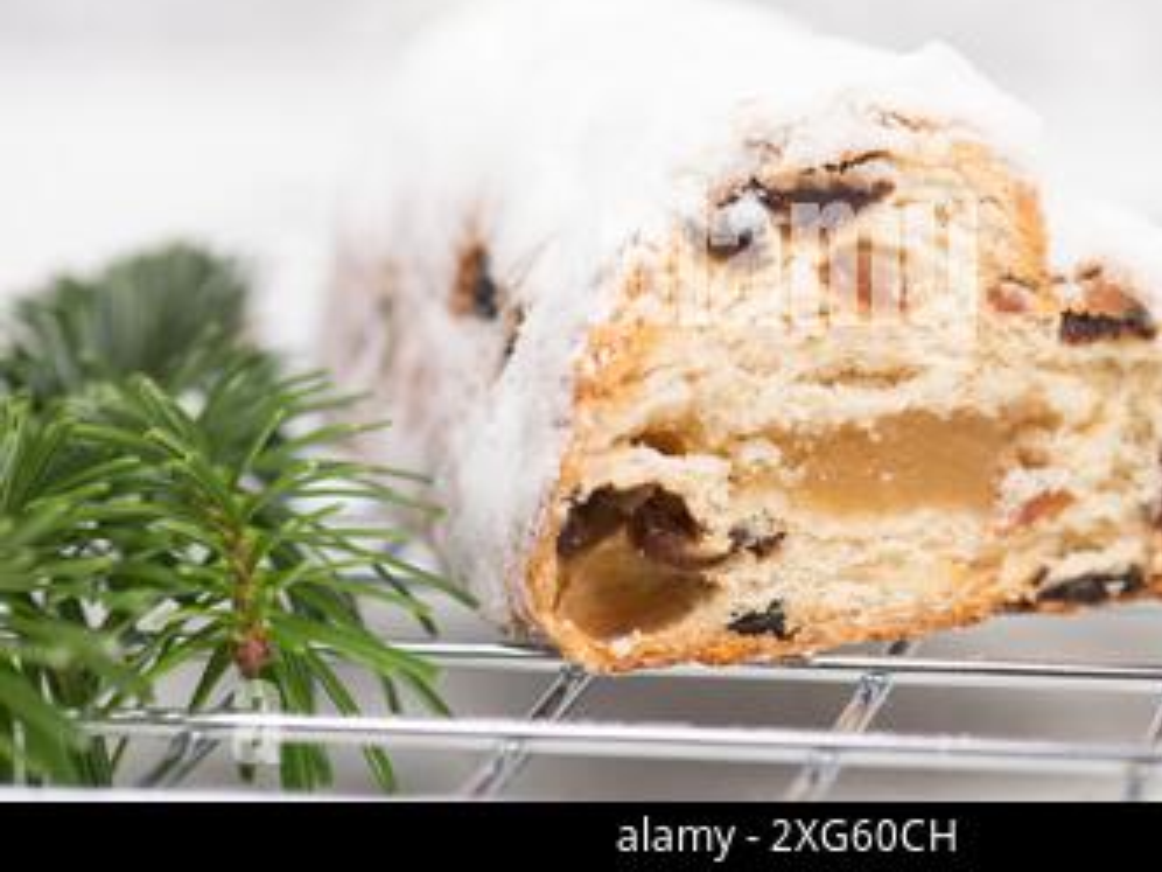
Input: Let me know the depth of the stollen cake at (x=782, y=337).
Output: About 490 millimeters.
Input: How long would the dried fruit piece at (x=638, y=523) be if I held it up to a ruler?
Output: About 20 millimeters.
Input: The dried fruit piece at (x=638, y=523) to the stollen cake at (x=782, y=337), how far?
Output: About 28 millimeters.
